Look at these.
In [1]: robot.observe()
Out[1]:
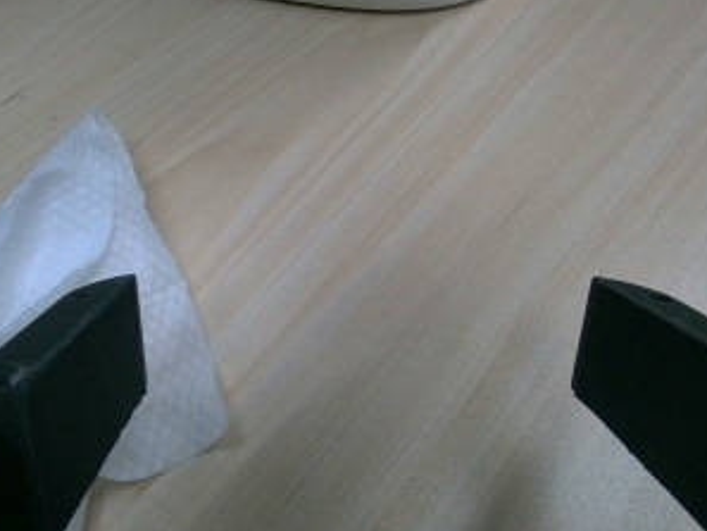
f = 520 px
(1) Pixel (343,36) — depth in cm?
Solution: 20.2 centimeters
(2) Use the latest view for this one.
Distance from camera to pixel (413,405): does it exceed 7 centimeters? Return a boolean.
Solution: True
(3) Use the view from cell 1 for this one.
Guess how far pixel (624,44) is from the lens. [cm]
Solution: 19.3 centimeters
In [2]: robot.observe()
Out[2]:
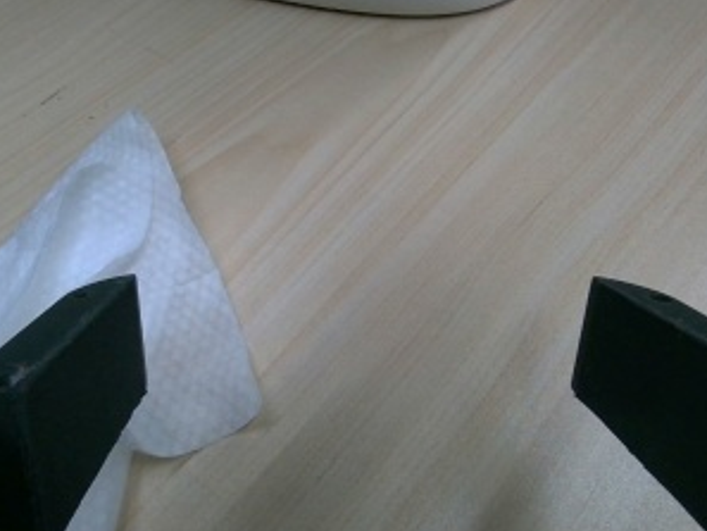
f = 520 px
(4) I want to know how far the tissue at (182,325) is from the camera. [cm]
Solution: 13.5 centimeters
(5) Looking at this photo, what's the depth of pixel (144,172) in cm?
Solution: 14.7 centimeters
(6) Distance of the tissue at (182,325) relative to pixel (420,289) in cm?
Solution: 6.6 centimeters
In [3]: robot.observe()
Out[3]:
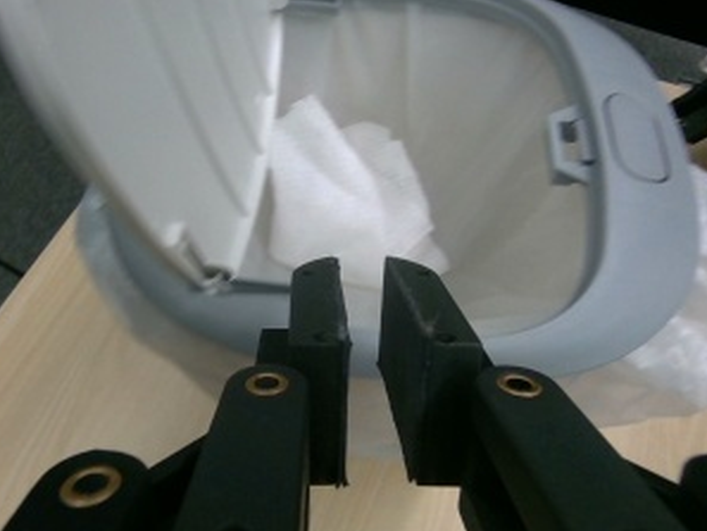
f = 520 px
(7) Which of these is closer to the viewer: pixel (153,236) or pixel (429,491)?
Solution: Pixel (153,236)
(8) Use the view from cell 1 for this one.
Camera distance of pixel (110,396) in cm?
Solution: 7.9 centimeters
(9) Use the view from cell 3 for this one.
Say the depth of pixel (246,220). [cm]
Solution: 19.4 centimeters
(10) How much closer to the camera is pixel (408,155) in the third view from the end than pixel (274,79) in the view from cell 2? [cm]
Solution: 3.1 centimeters
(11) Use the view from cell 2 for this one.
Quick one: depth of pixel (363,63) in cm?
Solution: 20.2 centimeters
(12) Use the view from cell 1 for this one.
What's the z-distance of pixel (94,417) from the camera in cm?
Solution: 7.4 centimeters
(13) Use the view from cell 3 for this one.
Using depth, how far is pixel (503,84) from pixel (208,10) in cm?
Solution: 14.5 centimeters
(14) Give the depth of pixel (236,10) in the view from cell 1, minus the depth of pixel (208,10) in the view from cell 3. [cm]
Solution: 5.2 centimeters
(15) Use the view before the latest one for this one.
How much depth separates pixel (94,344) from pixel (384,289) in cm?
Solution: 7.3 centimeters
